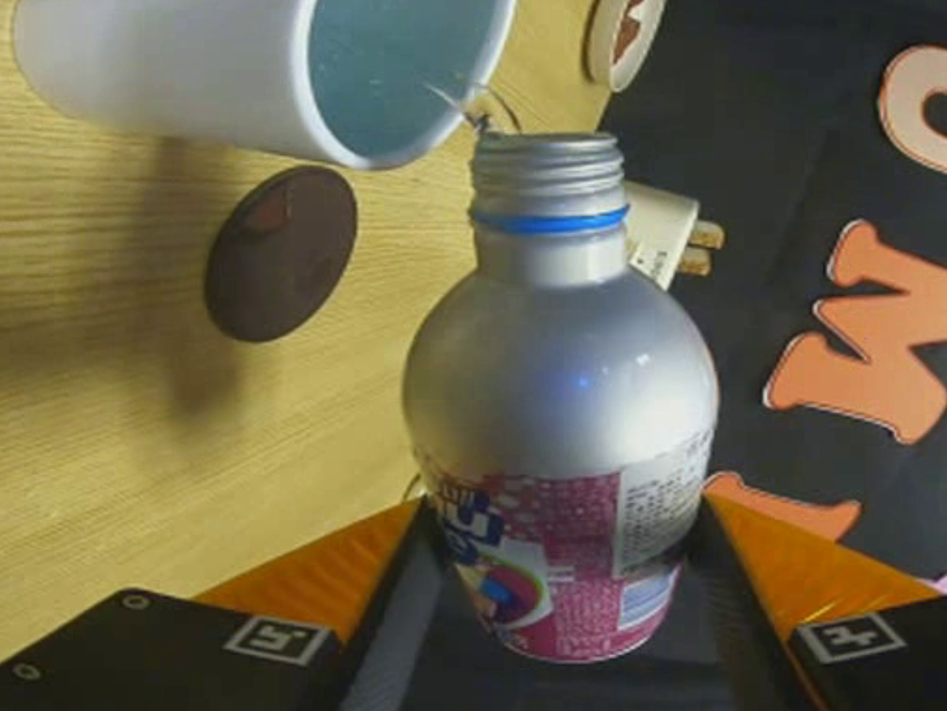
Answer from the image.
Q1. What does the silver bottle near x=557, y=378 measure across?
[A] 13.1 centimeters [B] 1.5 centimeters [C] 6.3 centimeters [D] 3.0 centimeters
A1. [C] 6.3 centimeters

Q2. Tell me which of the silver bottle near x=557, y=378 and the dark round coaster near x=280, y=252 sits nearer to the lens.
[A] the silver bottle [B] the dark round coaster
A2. [A] the silver bottle

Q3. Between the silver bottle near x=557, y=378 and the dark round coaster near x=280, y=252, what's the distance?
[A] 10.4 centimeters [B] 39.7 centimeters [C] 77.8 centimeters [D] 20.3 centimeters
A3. [D] 20.3 centimeters

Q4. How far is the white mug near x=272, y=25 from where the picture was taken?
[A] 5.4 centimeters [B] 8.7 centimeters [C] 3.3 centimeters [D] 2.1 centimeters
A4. [B] 8.7 centimeters

